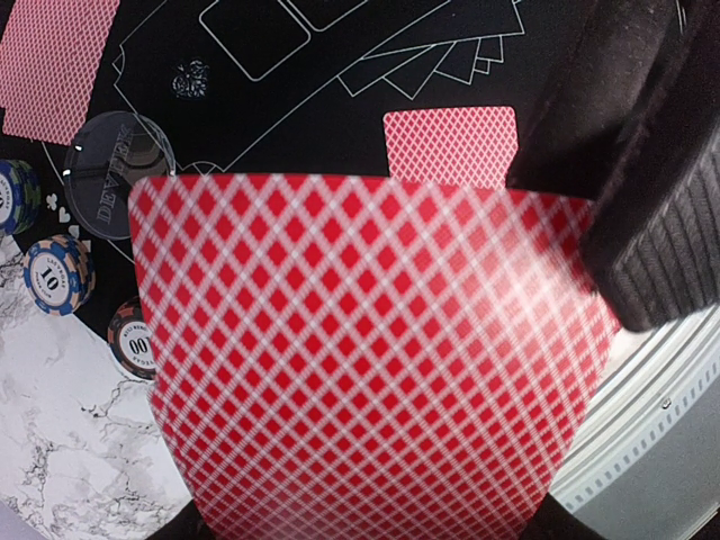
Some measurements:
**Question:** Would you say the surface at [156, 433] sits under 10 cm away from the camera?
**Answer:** No

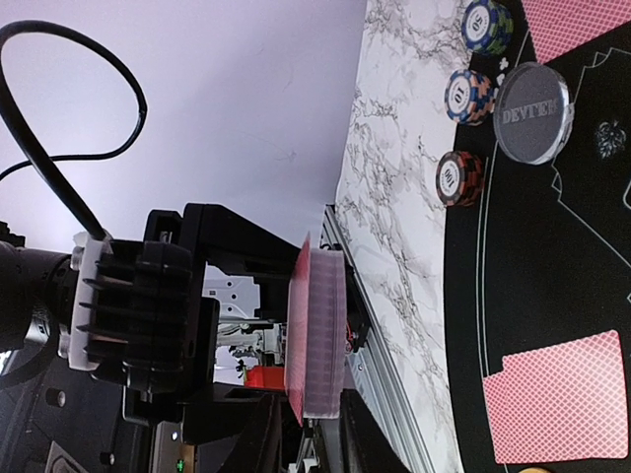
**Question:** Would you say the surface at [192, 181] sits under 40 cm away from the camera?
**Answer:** No

